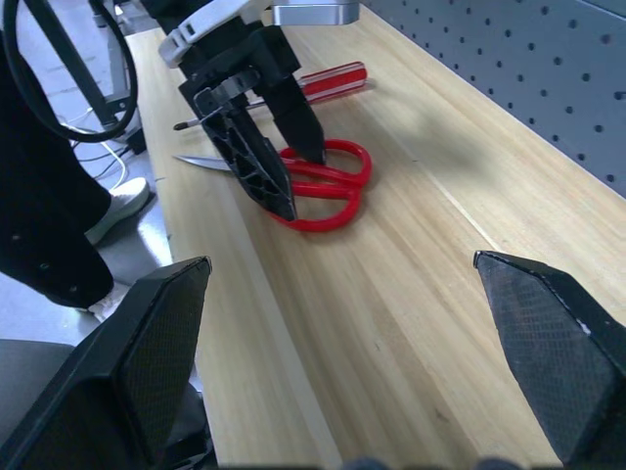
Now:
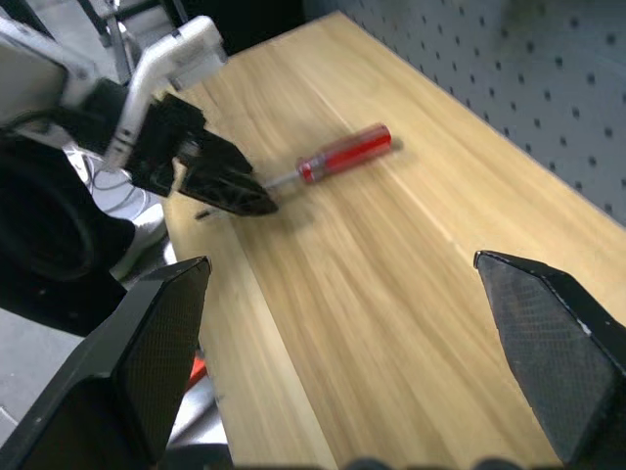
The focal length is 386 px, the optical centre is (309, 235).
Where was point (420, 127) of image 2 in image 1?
[395, 73]
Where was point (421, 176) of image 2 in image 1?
[390, 109]
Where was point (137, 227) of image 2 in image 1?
[113, 197]
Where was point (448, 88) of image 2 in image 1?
[424, 44]
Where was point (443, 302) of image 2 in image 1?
[398, 203]
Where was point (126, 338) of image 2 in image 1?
on the gripper
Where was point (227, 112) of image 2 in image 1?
hidden
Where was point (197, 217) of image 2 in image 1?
[175, 129]
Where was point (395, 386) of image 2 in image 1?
[346, 266]
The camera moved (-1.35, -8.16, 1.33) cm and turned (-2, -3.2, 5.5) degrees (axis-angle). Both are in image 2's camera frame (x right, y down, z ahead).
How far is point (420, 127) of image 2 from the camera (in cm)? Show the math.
Same point in image 1: (395, 73)
Lens distortion: small
Corrected for the turn = (395, 73) rotated by (2, 3.2, -5.5) degrees = (402, 46)
Shift in y = 46 - 127 = -81 px
Pixels from centre = 46 - 235 = -189 px
Depth = (focal length · move down - pixels from centre · move ahead) / shift = (386 · (-8.16) - (-189) · 1.33) / (-81) = (-3149.76 - (-251.37)) / (-81) = -2898.39 / (-81) = 35.8 cm
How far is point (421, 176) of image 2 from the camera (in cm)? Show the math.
Same point in image 1: (390, 109)
Lens distortion: small
Corrected for the turn = (390, 109) rotated by (2, 3.2, -5.5) degrees = (400, 84)
Shift in y = 84 - 176 = -92 px
Pixels from centre = 84 - 235 = -151 px
Depth = (focal length · move down - pixels from centre · move ahead) / shift = (386 · (-8.16) - (-151) · 1.33) / (-92) = (-3149.76 - (-200.83)) / (-92) = -2948.93 / (-92) = 32.1 cm
